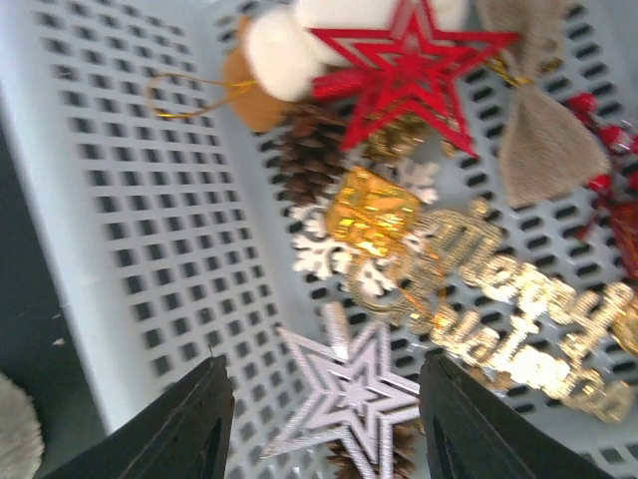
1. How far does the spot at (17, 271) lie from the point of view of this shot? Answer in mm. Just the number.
269
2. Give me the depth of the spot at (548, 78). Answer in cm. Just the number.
18.0
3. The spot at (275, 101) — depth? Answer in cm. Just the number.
19.9
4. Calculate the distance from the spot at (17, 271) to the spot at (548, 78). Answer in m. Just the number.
0.343
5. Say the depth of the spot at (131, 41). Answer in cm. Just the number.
17.8
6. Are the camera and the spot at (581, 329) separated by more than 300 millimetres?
no
